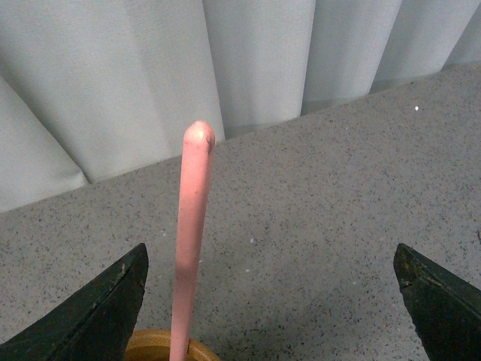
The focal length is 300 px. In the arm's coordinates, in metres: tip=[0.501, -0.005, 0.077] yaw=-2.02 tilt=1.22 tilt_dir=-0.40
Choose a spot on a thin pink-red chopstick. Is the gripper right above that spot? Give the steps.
Thin pink-red chopstick: pixel (191, 241)
Where the gripper would land: (271, 353)
Error right in the image ≈ -0.022 m
Error up in the image ≈ -0.003 m
Image right, in the arm's axes = (cos(yaw), sin(yaw)) = (cos(-2.02), sin(-2.02)) = (-0.434, -0.901)
Image up, in the arm's axes = (-sin(yaw), cos(yaw)) = (0.901, -0.434)
Move = error right × image right + error up × image up = -0.022 × (-0.434, -0.901) + (-0.003) × (0.901, -0.434) = (0.007, 0.021) m
New position = tip + move = (0.501, -0.005) + (0.007, 0.021) = (0.508, 0.016) m
Length of the move = √(0.007² + 0.021²) = 0.022 m
Lined up (within 0.02 m)? 0.022 ≥ 0.02, so no
